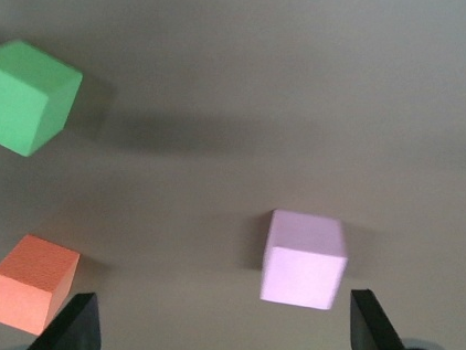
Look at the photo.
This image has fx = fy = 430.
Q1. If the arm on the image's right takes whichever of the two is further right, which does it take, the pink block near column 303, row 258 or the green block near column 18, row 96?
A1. the pink block

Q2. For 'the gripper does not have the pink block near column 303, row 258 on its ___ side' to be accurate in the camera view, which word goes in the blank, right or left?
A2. left

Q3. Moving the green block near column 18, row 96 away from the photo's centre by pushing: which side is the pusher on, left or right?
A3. right

